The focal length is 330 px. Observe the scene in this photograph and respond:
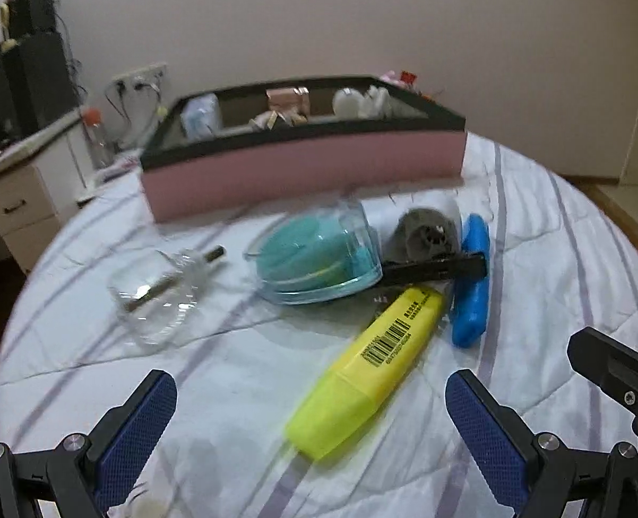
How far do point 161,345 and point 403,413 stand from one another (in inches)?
4.68

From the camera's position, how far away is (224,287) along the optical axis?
0.179 metres

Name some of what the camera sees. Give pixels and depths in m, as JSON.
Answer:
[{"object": "white striped bed cover", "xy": [316, 511], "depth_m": 0.089}, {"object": "blue marker", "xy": [470, 280], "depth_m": 0.152}, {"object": "yellow highlighter", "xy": [369, 362], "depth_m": 0.124}, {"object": "black clip", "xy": [432, 269], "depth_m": 0.156}]

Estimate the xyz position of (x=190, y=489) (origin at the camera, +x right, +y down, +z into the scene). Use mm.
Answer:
(-48, 86, 93)

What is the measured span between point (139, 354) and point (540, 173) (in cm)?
39.9

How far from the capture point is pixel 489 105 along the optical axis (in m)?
1.448

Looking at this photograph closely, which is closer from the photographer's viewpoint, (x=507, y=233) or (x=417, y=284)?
(x=417, y=284)

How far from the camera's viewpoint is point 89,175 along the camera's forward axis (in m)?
1.020

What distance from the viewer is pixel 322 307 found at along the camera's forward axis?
166 millimetres

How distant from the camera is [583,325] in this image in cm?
14.4

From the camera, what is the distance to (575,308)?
0.506 ft

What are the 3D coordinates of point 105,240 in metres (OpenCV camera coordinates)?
(-0.170, -0.017, 0.221)

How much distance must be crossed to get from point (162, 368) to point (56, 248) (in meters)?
0.186

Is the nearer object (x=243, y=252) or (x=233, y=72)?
(x=243, y=252)

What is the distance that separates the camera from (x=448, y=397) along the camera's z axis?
103mm

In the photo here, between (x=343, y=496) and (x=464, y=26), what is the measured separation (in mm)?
1749

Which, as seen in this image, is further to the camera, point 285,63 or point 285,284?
point 285,63

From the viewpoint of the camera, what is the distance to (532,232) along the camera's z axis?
0.212 meters
